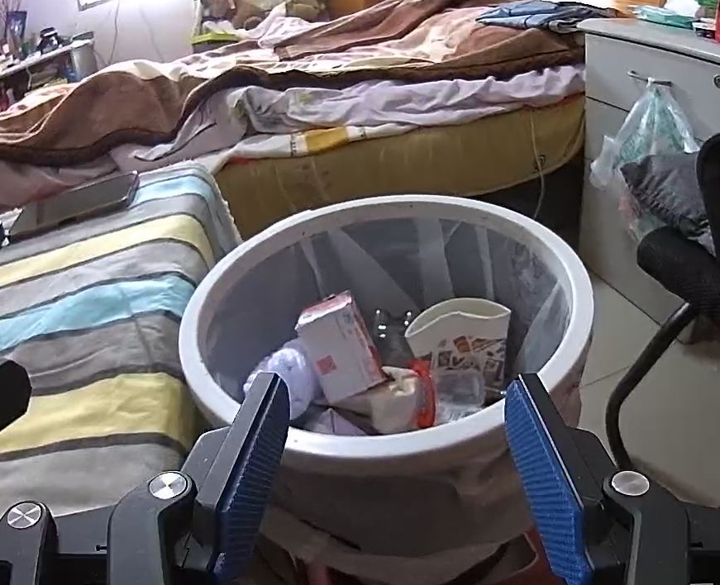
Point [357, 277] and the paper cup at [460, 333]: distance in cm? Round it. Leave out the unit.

9

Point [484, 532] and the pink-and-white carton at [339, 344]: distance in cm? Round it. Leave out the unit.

13

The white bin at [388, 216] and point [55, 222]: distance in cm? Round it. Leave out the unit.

35

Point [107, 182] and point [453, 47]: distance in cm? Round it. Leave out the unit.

98

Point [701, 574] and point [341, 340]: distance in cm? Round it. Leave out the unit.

23

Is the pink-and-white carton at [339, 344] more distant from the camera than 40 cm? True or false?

false

